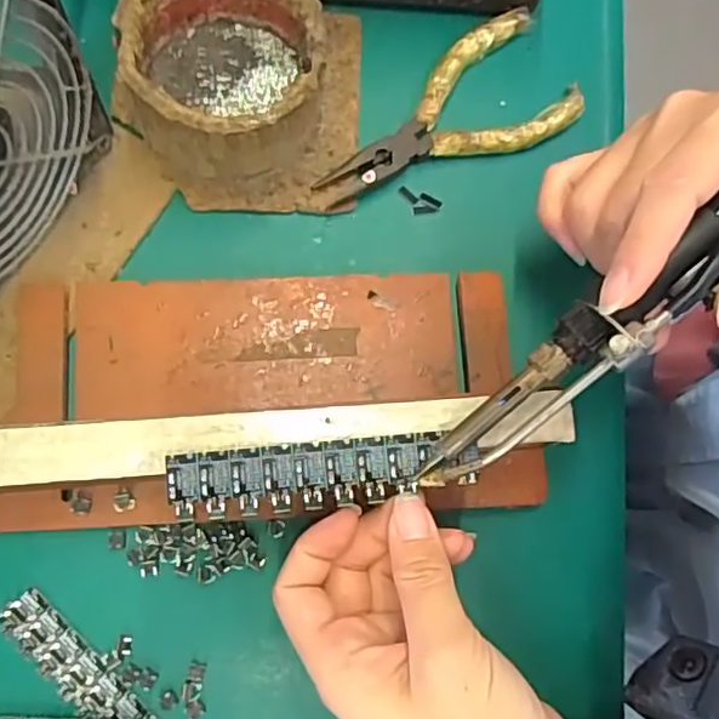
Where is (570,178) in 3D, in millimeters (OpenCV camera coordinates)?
(78, -67, 270)

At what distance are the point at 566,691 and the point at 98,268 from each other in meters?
0.259

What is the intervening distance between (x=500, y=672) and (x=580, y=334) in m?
0.109

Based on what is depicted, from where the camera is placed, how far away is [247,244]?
304 millimetres

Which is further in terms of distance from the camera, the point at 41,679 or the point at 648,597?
the point at 648,597

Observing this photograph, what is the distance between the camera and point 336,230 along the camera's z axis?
30.9cm

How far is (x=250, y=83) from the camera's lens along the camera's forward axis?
0.313m

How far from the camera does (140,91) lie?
10.66 inches

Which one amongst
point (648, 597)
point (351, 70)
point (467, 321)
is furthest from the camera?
point (648, 597)

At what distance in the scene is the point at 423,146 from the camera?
0.316 metres

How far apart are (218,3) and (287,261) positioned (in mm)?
122

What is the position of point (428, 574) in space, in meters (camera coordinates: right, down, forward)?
(0.022, 0.071, 0.220)

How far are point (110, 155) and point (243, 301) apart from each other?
0.299 ft

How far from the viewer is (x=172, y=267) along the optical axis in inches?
11.57

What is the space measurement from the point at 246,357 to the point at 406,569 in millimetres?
110

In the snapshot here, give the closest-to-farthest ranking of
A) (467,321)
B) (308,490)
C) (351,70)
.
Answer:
(308,490) → (467,321) → (351,70)

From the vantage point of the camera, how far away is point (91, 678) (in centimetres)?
24.4

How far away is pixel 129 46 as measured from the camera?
0.286m

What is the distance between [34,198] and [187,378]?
3.64 inches

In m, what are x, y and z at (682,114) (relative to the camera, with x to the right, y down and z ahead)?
(0.108, -0.081, 0.246)

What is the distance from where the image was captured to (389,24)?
0.347 meters

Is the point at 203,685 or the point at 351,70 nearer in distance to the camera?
the point at 203,685

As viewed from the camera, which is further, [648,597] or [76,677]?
[648,597]
